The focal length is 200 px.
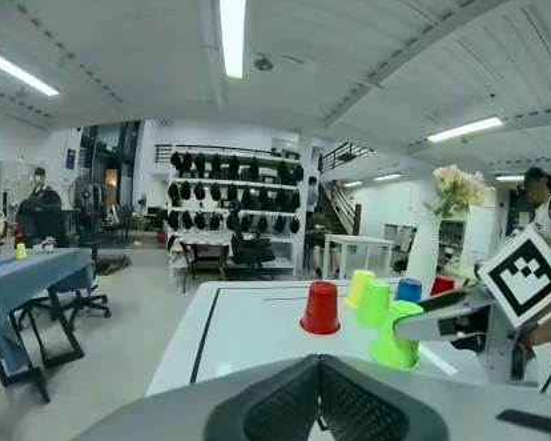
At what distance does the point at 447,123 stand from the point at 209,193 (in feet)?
12.815

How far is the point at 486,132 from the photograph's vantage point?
7.028ft

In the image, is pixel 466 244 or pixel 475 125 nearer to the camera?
pixel 475 125

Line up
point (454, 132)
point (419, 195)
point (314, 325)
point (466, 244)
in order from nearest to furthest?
point (314, 325), point (454, 132), point (466, 244), point (419, 195)

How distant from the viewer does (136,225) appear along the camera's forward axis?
13.124 ft

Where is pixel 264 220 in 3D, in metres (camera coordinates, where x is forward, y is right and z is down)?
(3.100, -0.174, -0.002)

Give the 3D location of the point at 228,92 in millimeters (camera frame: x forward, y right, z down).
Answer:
(3127, -809, -2072)

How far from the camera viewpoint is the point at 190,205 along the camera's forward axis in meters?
3.054

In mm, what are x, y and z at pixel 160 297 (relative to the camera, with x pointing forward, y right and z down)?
(2139, -1370, 838)

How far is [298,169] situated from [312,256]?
1.549 metres

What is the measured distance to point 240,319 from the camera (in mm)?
338

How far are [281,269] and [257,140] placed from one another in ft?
9.991

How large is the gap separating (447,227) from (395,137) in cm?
239.6

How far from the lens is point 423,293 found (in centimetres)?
46.2

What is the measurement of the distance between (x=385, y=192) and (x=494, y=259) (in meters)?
5.381

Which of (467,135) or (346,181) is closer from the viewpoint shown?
(467,135)

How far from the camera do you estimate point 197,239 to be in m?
2.396

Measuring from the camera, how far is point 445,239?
367.6 centimetres

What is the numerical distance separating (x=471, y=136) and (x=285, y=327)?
159.07 inches

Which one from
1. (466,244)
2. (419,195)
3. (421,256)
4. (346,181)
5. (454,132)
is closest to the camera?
(421,256)

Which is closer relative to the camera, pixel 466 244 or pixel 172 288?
pixel 172 288

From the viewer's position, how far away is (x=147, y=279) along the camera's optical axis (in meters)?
2.697

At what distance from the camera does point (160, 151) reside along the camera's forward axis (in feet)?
14.005
